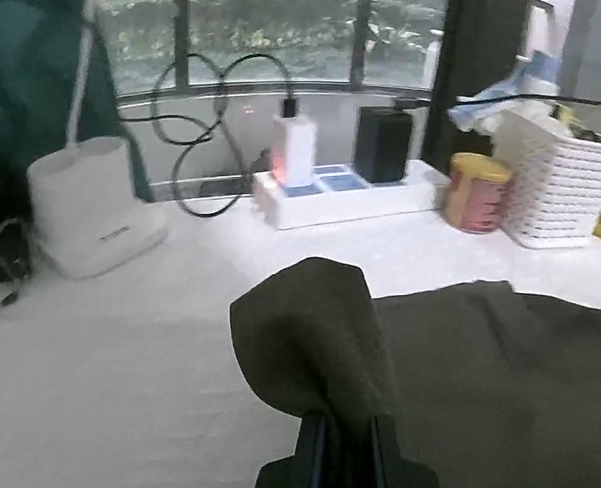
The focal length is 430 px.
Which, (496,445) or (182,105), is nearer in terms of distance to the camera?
(496,445)

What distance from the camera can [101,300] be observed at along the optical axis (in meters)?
0.268

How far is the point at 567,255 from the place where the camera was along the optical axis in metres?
0.348

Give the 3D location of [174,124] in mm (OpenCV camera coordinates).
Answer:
(-111, -107, 361)

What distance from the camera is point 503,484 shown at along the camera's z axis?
0.157 meters

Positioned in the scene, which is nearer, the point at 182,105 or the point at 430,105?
the point at 182,105

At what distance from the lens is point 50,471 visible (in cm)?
16.1

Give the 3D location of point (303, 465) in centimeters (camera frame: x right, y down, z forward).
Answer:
(0.0, 4.9, 8.8)

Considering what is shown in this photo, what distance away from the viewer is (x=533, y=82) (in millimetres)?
337

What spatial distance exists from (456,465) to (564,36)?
2199 millimetres

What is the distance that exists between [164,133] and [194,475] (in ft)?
0.934

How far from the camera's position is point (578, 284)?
0.309 meters

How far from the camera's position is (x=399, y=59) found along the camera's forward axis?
17.44 inches

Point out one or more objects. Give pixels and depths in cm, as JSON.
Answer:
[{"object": "dark olive T-shirt", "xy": [561, 416], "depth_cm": 18.9}]

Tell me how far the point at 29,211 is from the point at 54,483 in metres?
0.251

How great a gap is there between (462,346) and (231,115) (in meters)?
0.273

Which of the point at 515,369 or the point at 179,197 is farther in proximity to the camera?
the point at 179,197

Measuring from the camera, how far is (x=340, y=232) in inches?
14.02
